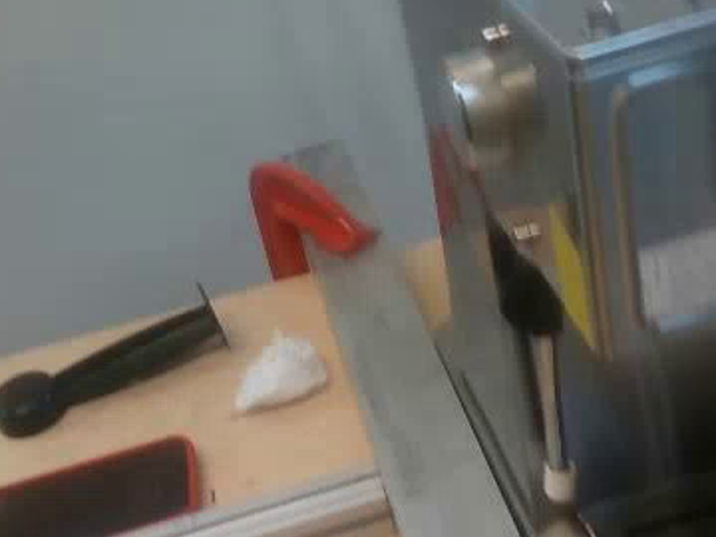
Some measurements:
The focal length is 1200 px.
Please tell me the depth of the round knob at (494, 102) as seen from the camera. I need it in cm.
Answer: 38.9
What's the depth to the red-cased phone at (68, 508) (cm)?
Answer: 66.3
Checking: how far is the red clamp at (297, 215) from my camera right now (cm)?
Answer: 79.1
Given the thin steam wand at (549, 370) and the white crumpled tissue at (279, 370), return the one closer to the camera.
Answer: thin steam wand
Point (88, 502) is how far from the camera (cm)?
Answer: 66.5
